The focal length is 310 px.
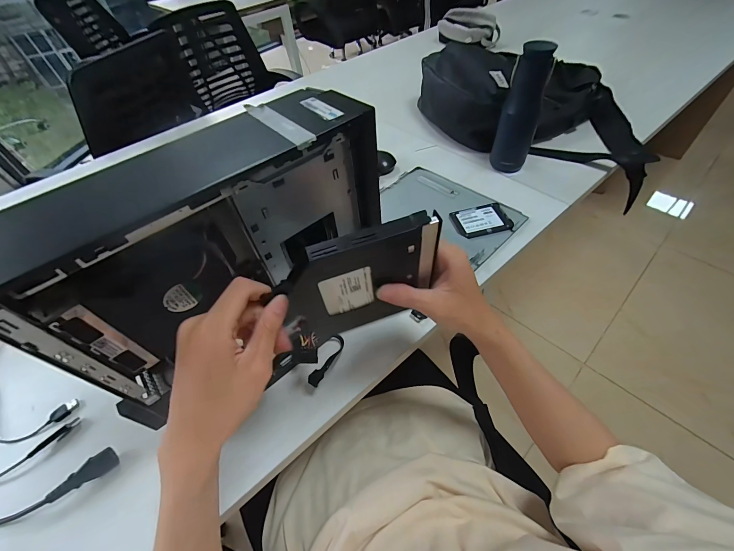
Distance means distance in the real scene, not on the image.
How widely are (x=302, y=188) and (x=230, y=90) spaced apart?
1811 mm

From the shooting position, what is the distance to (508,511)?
357 mm

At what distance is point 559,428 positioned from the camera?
0.34 m

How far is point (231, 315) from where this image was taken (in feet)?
0.77

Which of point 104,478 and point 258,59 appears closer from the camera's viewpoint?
point 104,478

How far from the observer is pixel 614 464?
32.1 cm

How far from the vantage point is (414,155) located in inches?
29.83

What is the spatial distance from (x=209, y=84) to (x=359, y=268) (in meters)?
1.95

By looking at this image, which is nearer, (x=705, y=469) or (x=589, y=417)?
(x=589, y=417)

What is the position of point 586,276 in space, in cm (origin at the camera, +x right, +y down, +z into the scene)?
(88.1, 0.3, 126.2)

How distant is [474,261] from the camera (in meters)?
0.52

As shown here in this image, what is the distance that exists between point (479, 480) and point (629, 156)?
74.1 centimetres

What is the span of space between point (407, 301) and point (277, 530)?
37.9 cm

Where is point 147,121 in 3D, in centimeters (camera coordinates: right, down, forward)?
(-72.5, -50.9, 104.0)

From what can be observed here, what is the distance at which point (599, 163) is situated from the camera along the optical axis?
2.208 ft

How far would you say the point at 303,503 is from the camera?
426 mm

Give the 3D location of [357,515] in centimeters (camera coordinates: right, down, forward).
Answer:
(-1.1, 27.4, 35.9)

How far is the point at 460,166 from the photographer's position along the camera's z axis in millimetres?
712

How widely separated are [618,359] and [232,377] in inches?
52.10

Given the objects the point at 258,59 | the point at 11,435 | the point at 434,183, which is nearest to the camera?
the point at 11,435

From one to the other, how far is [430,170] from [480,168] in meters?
0.11

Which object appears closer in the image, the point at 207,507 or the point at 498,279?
the point at 207,507

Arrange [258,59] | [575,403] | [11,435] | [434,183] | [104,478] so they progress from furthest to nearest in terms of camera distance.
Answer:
[258,59] > [434,183] > [11,435] > [104,478] > [575,403]
